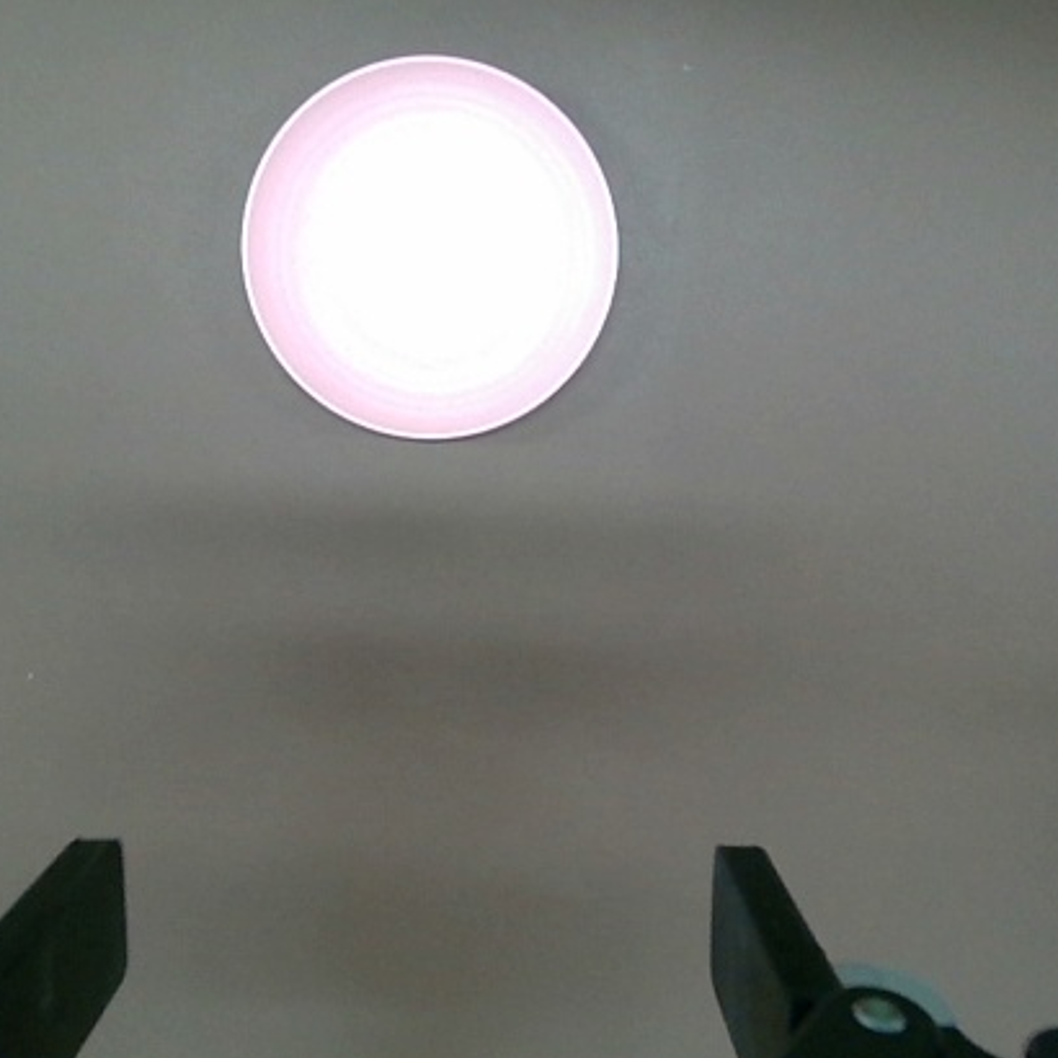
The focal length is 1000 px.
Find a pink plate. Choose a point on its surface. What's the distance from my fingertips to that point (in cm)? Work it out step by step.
Where the fingertips would meet: at (422, 864), depth ≈ 16.4 cm
Pink plate: at (429, 223), depth ≈ 53.7 cm
Ahead = object depth - fingertip depth = 53.7 - 16.4 = 37.3 cm
Right of the fingertips ≈ -2.0 cm
Down from the fingertips ≈ -20.3 cm
Distance = sqrt(ahead^2 + right^2 + down^2) = sqrt(37.3^2 + (-2.0)^2 + (-20.3)^2) = 42.5 cm
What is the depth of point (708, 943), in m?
0.611
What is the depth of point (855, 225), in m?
0.549
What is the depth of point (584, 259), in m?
0.537
